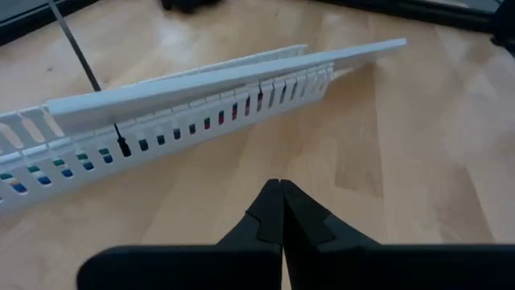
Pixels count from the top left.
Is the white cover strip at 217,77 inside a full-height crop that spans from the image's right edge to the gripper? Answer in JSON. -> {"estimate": "no"}
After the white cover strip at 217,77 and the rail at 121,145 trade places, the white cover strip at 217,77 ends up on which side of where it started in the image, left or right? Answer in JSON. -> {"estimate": "left"}
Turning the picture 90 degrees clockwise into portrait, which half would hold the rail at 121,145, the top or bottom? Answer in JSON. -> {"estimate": "top"}
